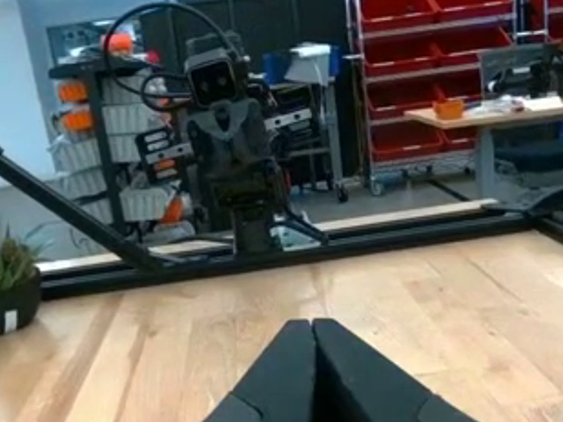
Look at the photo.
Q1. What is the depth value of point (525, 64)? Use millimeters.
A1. Roughly 2804 millimeters.

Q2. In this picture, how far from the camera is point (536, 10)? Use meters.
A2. Roughly 4.640 meters.

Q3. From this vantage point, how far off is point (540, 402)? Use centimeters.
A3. Roughly 41.0 centimeters.

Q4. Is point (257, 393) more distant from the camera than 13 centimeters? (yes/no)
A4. No.

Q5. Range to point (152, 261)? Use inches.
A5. Roughly 30.0 inches.

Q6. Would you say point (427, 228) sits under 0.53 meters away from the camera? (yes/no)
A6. No.

